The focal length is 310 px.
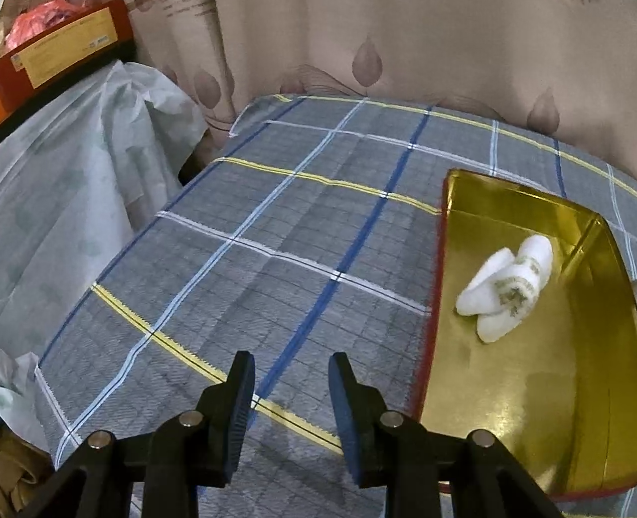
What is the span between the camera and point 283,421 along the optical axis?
16.7 cm

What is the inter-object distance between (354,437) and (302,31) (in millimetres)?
555

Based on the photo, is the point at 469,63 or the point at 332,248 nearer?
the point at 332,248

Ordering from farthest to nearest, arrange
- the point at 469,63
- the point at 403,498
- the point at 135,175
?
the point at 135,175
the point at 469,63
the point at 403,498

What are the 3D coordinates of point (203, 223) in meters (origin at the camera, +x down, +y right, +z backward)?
(-0.037, -0.114, -0.293)

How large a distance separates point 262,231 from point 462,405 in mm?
216

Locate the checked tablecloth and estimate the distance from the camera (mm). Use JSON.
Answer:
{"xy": [245, 252], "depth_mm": 261}

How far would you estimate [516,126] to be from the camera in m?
0.368

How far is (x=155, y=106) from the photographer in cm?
60.2

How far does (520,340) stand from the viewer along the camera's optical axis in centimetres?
18.7

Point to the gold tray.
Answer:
(546,413)

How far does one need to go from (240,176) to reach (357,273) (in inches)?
7.54

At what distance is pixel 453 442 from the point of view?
0.070 meters

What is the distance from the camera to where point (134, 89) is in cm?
55.2

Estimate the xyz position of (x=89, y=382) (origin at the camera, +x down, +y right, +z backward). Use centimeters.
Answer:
(9.8, -18.3, -18.2)

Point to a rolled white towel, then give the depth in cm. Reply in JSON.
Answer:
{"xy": [508, 288], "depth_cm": 16.0}

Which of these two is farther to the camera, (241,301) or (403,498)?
(241,301)

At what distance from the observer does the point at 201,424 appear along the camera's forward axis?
69mm

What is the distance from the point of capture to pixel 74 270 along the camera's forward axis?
0.541m

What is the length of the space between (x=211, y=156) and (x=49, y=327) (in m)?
0.610
